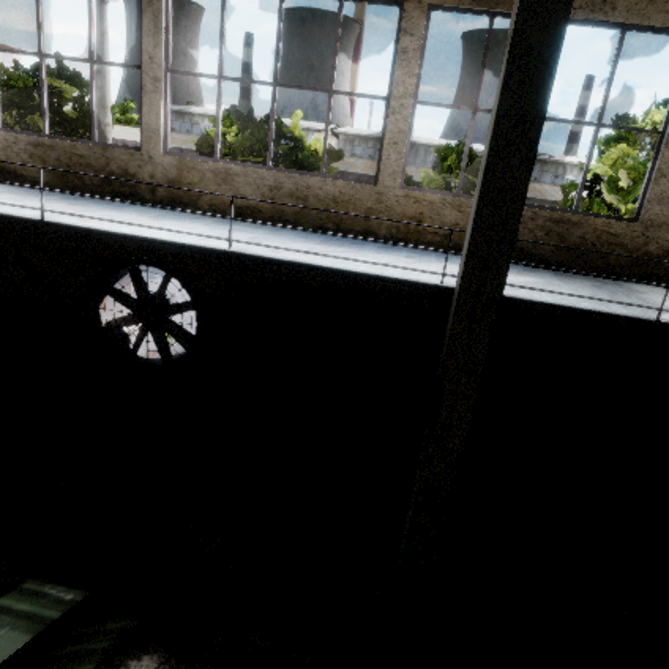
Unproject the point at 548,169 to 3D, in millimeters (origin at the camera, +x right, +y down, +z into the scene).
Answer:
(20193, -15631, 47010)

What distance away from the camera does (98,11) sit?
1244cm

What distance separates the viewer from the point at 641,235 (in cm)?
772

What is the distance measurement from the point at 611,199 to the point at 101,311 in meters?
21.5

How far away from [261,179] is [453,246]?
3.41m

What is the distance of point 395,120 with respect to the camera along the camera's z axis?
7.84 meters

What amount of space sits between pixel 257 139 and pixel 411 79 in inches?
643

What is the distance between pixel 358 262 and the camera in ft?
21.9

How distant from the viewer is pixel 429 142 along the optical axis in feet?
157

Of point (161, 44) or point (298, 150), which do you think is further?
point (298, 150)

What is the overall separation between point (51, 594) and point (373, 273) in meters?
5.05

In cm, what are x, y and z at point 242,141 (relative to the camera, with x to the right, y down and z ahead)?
(-409, -863, 2246)

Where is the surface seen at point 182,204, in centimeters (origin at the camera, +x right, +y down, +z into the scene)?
(-266, -229, 887)

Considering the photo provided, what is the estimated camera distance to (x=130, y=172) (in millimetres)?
8864

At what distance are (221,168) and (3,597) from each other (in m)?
6.59

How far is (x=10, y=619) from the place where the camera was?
5057 mm

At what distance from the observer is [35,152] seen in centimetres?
906

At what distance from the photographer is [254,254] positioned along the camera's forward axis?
6310 millimetres

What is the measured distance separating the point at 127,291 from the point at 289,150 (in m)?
16.8
